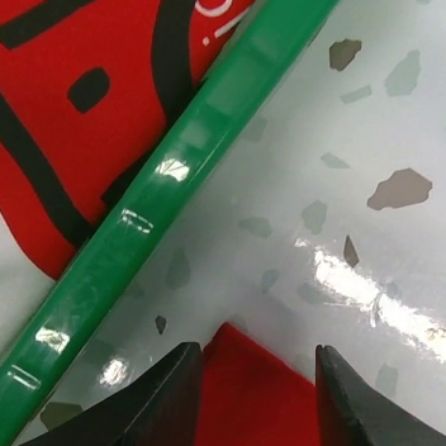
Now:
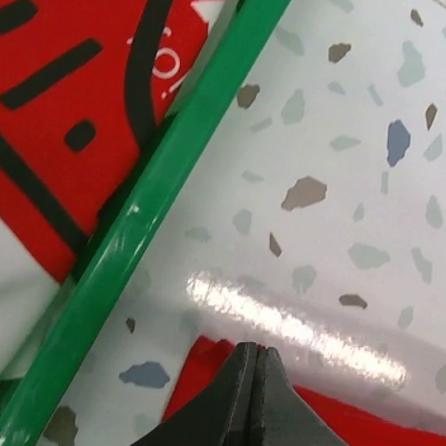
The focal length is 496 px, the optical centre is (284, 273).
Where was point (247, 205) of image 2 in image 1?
[323, 197]
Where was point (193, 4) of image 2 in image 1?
out of view
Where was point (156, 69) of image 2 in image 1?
[200, 2]
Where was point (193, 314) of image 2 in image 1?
[236, 321]
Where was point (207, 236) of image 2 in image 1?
[267, 230]
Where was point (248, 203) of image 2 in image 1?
[325, 194]
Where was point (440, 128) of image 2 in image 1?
out of view
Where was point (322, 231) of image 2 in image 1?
[416, 241]
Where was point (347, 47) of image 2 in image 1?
out of view
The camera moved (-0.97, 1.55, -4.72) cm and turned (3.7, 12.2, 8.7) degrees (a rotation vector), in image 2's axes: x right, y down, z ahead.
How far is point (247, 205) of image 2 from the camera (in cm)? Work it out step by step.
Same point in image 1: (323, 197)
Lens distortion: small
Corrected for the turn = (323, 197) rotated by (-3.7, -12.2, -8.7) degrees = (208, 232)
Disparity in x = 208 - 247 = -39 px
Pixels from centre = 208 - 284 = -76 px
Depth = (focal length × move right - pixels from centre × move ahead) / disparity = (496 × (-0.97) - (-76) × (-4.72)) / (-39) = (-481.12 - 358.72) / (-39) = -839.84 / (-39) = 21.5 cm
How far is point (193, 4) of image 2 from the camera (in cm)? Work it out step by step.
Same point in image 1: out of view, so can't triangulate
Depth by eye ≈ 15.2 cm
